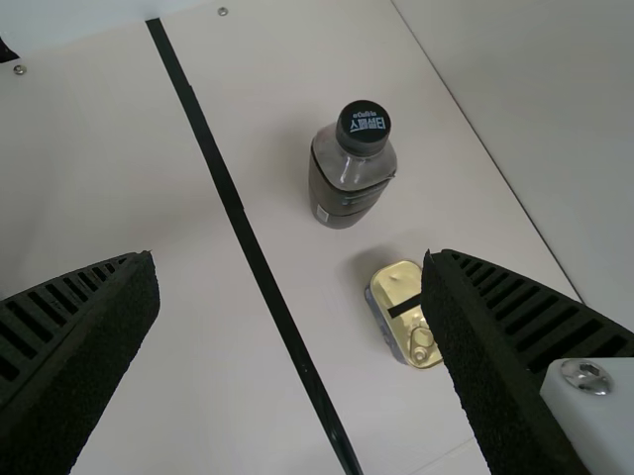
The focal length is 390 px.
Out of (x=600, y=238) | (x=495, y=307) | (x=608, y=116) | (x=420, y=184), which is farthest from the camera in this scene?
(x=420, y=184)

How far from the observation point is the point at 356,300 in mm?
414

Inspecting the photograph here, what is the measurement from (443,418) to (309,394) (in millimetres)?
137

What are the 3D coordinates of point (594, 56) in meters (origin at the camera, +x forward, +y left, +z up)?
(0.319, -0.230, 0.149)

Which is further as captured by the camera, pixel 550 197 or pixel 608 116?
pixel 550 197

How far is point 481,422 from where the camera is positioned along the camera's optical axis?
76 mm

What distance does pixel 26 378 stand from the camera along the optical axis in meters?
0.066

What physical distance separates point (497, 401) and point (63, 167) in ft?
1.616

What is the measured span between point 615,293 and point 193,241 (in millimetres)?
442

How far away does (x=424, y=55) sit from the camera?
1.691 feet

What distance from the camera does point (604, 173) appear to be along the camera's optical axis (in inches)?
13.88

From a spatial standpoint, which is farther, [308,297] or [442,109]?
[442,109]

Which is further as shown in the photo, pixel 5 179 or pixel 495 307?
pixel 5 179

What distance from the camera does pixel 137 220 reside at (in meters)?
0.420

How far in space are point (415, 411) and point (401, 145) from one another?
0.298 meters

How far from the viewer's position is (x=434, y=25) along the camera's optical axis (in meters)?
0.479

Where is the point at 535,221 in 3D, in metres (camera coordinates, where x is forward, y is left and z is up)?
(0.454, -0.256, 0.018)

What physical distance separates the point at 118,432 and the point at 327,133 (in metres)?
0.334

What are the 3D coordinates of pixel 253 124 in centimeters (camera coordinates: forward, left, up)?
(46.5, 7.7, 13.5)

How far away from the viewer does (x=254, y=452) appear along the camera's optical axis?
14.35 inches

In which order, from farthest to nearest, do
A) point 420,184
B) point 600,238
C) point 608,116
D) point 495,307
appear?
point 420,184 → point 600,238 → point 608,116 → point 495,307

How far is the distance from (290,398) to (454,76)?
423 mm

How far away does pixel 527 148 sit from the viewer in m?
0.423
